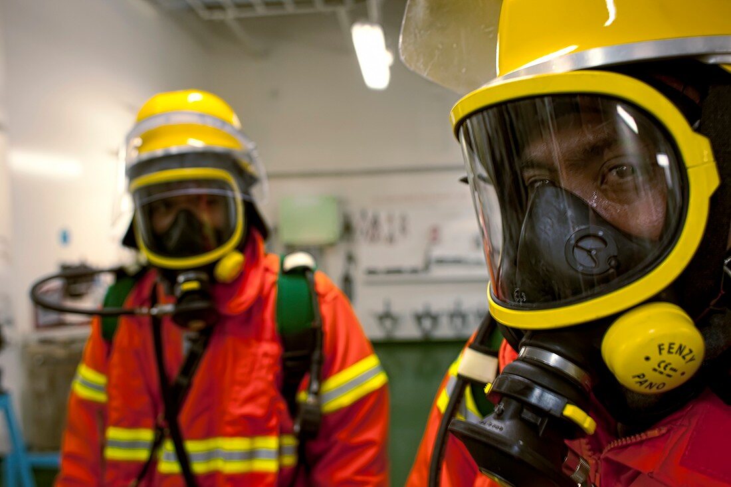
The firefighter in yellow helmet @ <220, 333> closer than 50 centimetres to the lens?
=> No
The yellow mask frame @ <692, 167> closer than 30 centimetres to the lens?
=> No
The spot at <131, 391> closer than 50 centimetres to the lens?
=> No
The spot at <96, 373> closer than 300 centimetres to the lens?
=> Yes
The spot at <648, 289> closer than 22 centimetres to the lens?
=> No
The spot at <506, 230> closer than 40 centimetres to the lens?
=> No
